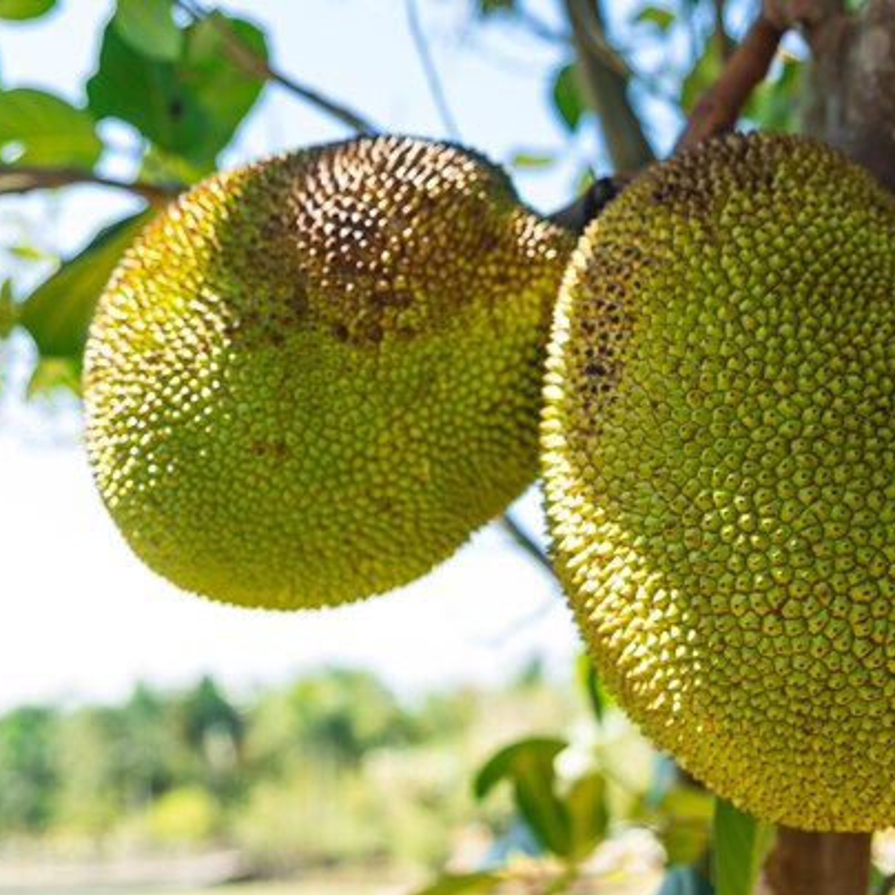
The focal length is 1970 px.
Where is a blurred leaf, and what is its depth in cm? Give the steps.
Location: (180, 87)
Endpoints: (87, 94), (262, 83)
Apparent span = √((262 − 87)² + (94 − 83)²) = 175 px
Actual span ≈ 11.0 cm
Depth = focal length × actual span / apparent span = 1970 × 11.0 / 175 = 123.8 cm
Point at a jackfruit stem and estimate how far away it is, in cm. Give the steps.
Location: (734, 83)
Endpoints: (676, 151), (776, 18)
Apparent span = √((776 − 676)² + (151 − 18)²) = 166 px
Actual span ≈ 9.6 cm
Depth = focal length × actual span / apparent span = 1970 × 9.6 / 166 = 113.9 cm
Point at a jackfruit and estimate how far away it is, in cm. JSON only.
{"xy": [803, 492], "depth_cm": 93.4}
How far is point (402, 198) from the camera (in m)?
1.101
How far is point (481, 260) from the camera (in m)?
1.098
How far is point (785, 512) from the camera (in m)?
0.934
